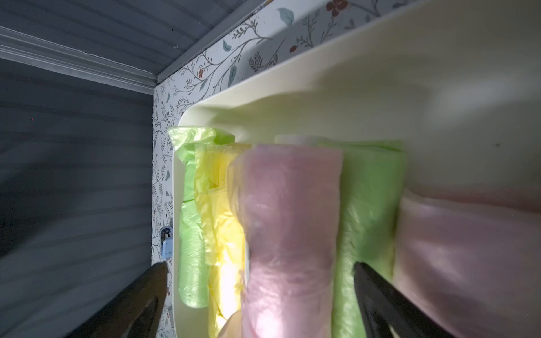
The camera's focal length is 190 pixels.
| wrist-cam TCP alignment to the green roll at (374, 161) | 5.5cm right, 4.8cm up |
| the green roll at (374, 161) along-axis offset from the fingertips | 2.3cm |
